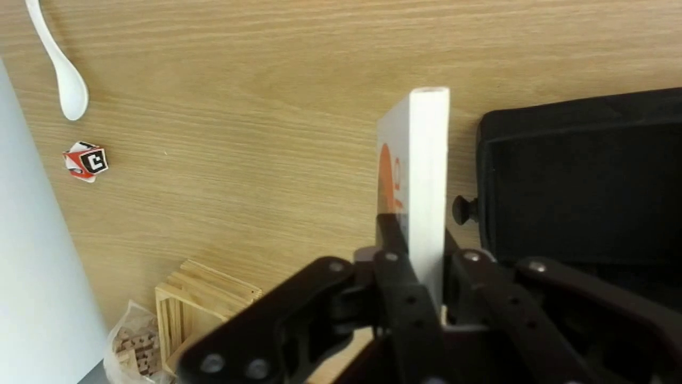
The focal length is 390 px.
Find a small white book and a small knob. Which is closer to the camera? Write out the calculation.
Small white book: pixel (428, 176), depth ~ 13.6 cm
Small knob: pixel (465, 210), depth ~ 32.9 cm
Depths: 13.6 < 32.9
Closer: small white book
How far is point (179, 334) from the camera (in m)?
0.563
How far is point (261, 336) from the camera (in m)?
0.091
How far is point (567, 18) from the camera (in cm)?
26.5
